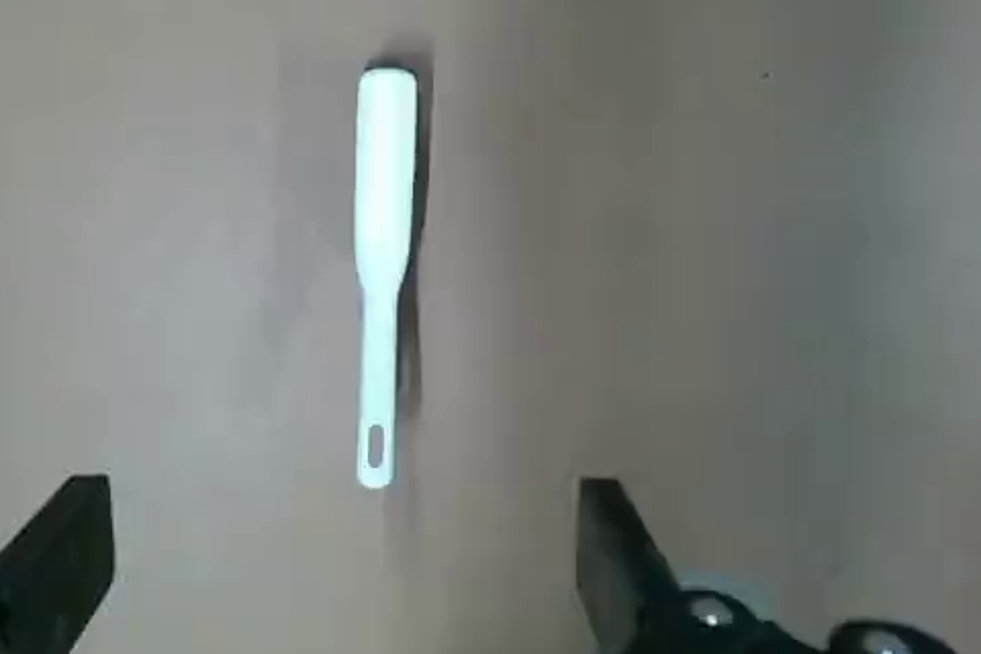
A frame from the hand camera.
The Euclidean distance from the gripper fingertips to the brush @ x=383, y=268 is 39 cm.
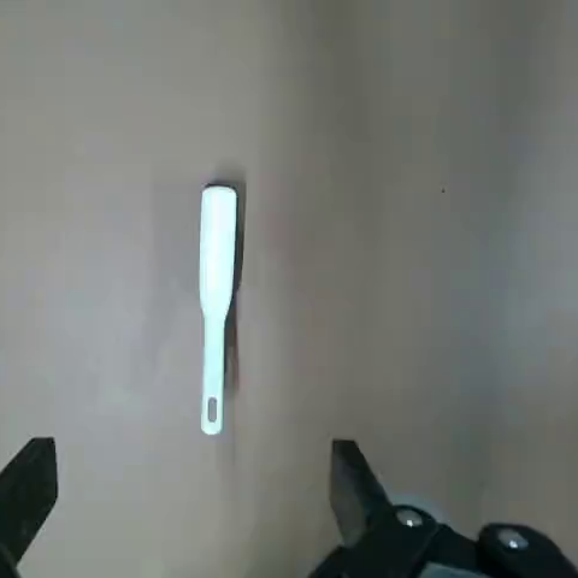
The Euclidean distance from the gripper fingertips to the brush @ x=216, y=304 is 38 cm.
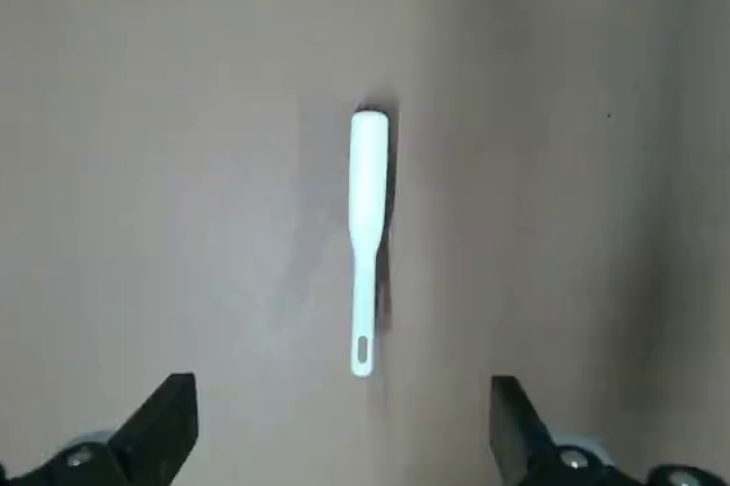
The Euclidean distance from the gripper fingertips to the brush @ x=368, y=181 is 38 cm.
